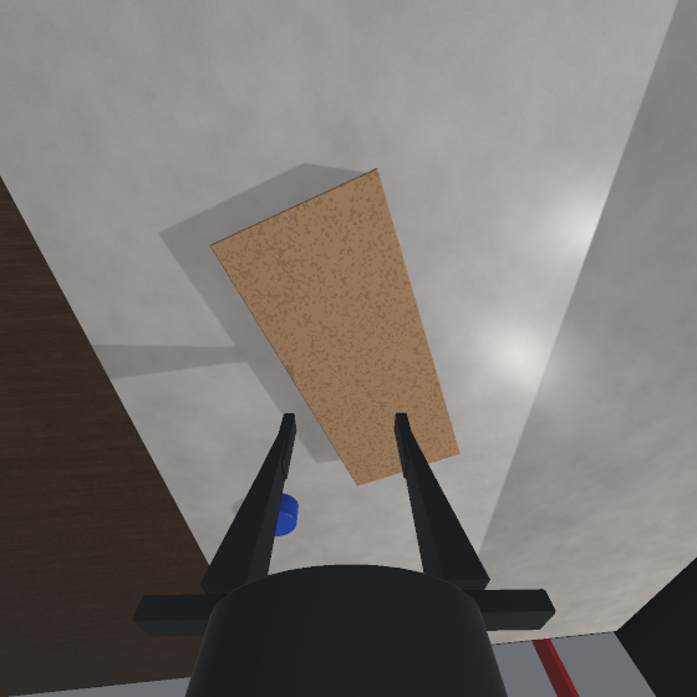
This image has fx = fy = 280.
(1) What is the distance between the camera and the box seen at (345, 322) in cm? Answer in JSON.
Solution: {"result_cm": 18.9}
(2) what is distance of the point at (372, 218) to the camera
Report lengths in cm. Answer in JSON.
Solution: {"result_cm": 15.9}
(3) camera to the point at (594, 204) longer than camera to the point at (11, 462)? Answer in JSON.
Solution: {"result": false}
(4) Is it the point at (366, 169) or the point at (4, 456) that's closer to the camera? Answer in JSON.
Solution: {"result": "point at (366, 169)"}
(5) Give me the range from the camera to the point at (34, 398). Report lengths in cm. Answer in JSON.
Solution: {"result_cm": 126.1}
